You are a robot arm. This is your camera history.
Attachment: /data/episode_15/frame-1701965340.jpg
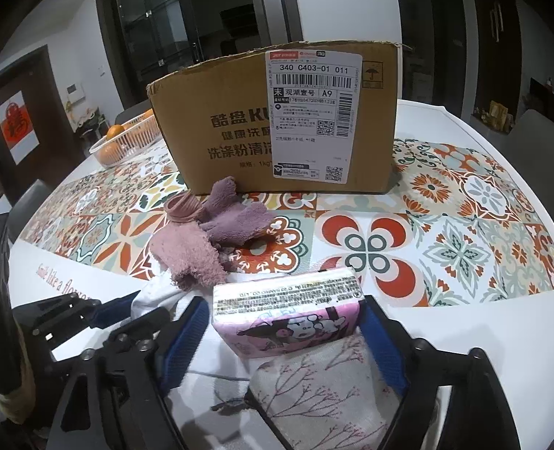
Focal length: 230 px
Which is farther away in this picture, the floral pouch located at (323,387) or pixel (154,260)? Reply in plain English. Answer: Looks like pixel (154,260).
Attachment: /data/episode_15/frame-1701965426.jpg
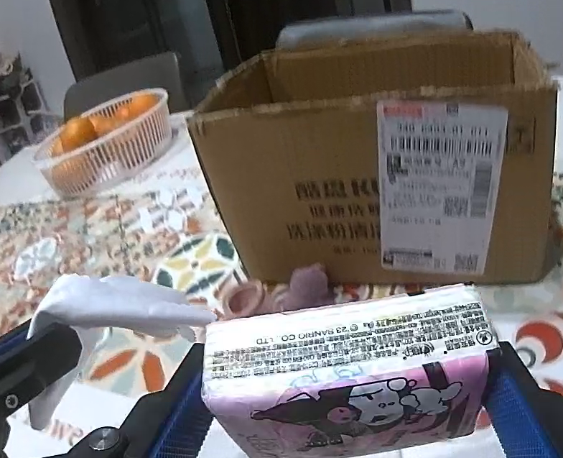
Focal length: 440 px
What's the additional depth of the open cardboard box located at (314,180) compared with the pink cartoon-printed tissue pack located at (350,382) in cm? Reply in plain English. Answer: By about 18.9 centimetres.
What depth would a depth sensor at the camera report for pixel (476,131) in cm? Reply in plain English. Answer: Depth: 22.5 centimetres.
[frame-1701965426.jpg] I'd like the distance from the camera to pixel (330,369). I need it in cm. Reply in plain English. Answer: Its depth is about 9.5 centimetres.
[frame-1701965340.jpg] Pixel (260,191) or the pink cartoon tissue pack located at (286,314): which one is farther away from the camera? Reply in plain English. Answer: That's pixel (260,191).
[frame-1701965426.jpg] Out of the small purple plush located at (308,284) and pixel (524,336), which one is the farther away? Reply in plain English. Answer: The small purple plush located at (308,284) is farther.
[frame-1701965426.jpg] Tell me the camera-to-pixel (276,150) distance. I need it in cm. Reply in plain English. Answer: Roughly 27.7 centimetres from the viewpoint.
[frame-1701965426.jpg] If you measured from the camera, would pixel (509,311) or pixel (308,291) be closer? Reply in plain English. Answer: Closer: pixel (509,311)
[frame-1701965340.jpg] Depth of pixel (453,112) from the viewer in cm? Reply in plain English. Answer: Approximately 188.9 centimetres.
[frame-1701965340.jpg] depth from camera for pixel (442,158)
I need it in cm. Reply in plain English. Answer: Roughly 25.8 centimetres.
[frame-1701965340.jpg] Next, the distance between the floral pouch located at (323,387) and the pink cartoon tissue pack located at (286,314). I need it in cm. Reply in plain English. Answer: I'd say 4.7 centimetres.
